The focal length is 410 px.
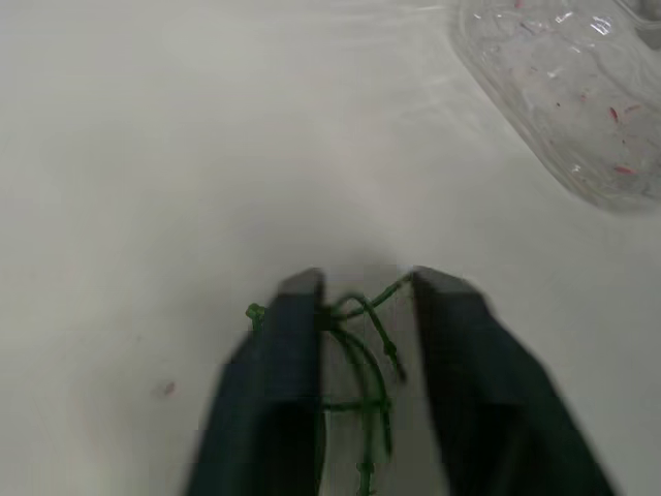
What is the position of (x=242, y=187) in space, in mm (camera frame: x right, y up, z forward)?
(-28, 19, 126)

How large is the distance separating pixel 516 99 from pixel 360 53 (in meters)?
0.087

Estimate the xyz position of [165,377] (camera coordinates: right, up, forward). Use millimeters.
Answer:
(-38, -29, 92)

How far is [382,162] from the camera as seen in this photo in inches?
5.95

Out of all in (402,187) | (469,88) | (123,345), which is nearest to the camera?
(123,345)

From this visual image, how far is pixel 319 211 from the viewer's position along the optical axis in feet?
0.422

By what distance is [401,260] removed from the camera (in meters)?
0.130

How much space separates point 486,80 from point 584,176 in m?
0.068

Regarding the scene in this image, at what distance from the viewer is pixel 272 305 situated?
0.247 ft

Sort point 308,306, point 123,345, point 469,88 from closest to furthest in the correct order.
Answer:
point 308,306 < point 123,345 < point 469,88

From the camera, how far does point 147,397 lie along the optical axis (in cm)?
8.9

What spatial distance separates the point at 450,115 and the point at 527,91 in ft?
0.216

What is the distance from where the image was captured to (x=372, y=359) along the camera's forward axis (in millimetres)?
102

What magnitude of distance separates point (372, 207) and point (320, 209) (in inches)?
0.74

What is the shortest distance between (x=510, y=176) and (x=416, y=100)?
53mm

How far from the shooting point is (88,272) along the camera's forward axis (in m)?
0.104

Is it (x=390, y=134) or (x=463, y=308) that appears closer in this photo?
(x=463, y=308)

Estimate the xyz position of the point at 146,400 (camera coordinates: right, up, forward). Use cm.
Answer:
(-4.0, -3.3, 8.8)

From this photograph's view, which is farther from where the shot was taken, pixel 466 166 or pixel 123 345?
pixel 466 166

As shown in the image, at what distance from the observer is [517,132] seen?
0.192 meters

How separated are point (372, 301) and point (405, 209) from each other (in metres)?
0.041

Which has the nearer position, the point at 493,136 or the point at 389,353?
the point at 389,353

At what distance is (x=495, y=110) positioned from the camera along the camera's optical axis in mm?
195
